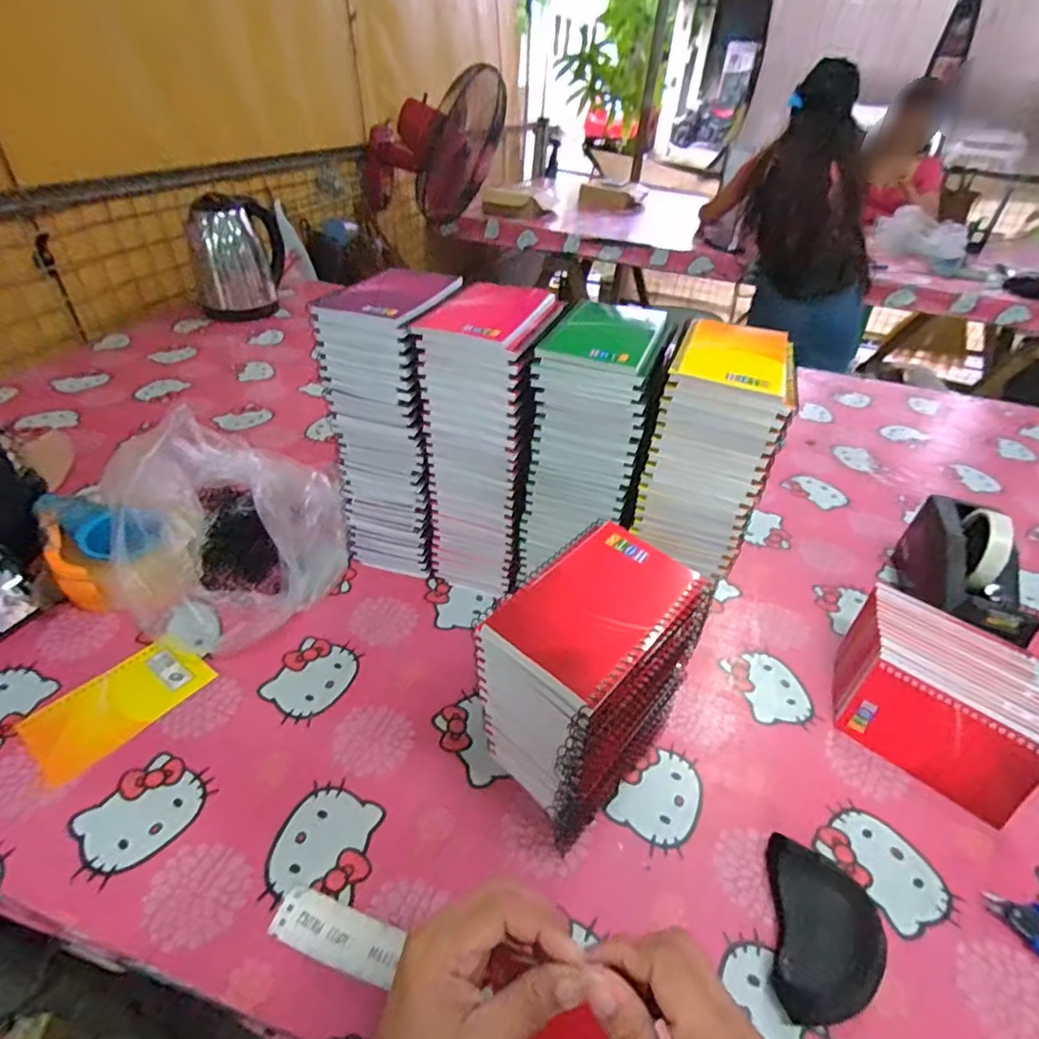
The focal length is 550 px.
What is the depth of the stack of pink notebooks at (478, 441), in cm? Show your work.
Endpoints: (492, 284), (441, 580)
True size ≈ 30.6 cm
Apparent size = sqrt((492 - 441)^2 + (580 - 284)^2) = 300 px
Distance from the camera = focal length * true size / apparent size = 550 * 30.6 / 300 = 56.1 cm
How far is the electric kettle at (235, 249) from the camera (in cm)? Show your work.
Endpoints: (235, 196), (235, 321)
True size ≈ 26.8 cm
Apparent size = 321 - 196 = 125 px
Distance from the camera = focal length * true size / apparent size = 550 * 26.8 / 125 = 117.9 cm
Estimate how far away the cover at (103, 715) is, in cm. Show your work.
Endpoints: (30, 759), (201, 657)
True size ≈ 17.4 cm
Apparent size = sqrt((201 - 30)^2 + (759 - 657)^2) = 199 px
Distance from the camera = focal length * true size / apparent size = 550 * 17.4 / 199 = 48.1 cm
